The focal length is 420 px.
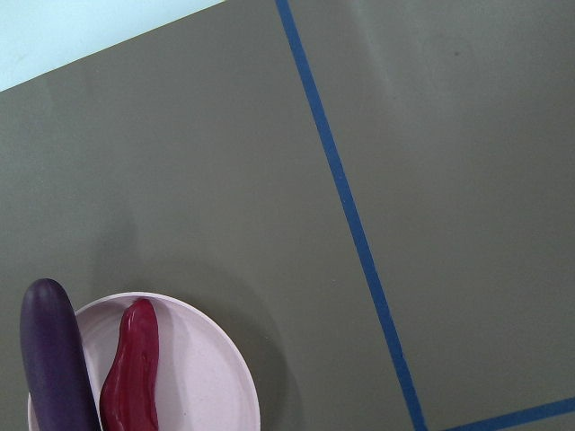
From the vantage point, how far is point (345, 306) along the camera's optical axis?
343mm

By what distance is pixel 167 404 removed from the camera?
0.36 m

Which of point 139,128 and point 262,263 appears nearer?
point 262,263

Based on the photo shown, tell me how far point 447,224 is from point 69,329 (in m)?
0.31

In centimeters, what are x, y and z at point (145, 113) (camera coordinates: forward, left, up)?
(37.8, 12.8, 9.4)

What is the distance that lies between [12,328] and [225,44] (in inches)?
12.93

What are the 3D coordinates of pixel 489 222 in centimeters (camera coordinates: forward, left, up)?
(32.9, -15.9, -0.4)

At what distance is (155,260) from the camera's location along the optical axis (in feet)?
1.22

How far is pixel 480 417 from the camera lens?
323mm

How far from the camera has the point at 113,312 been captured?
36.0cm

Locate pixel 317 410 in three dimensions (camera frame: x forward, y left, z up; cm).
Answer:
(34.2, -2.5, -15.9)

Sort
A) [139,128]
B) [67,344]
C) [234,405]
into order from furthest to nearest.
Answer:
1. [139,128]
2. [234,405]
3. [67,344]

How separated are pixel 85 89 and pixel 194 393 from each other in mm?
293

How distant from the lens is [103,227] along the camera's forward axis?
380mm

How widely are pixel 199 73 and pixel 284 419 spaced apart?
30.7 centimetres

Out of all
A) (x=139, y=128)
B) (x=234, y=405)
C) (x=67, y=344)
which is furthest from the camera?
(x=139, y=128)

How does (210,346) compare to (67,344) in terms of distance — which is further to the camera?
(210,346)

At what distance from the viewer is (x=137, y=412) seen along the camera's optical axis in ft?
1.08

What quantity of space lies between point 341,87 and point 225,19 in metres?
0.12

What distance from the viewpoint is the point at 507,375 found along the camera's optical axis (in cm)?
32.2

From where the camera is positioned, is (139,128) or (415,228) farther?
(139,128)

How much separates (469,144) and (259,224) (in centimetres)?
18.3

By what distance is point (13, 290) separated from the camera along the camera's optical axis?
1.284 ft
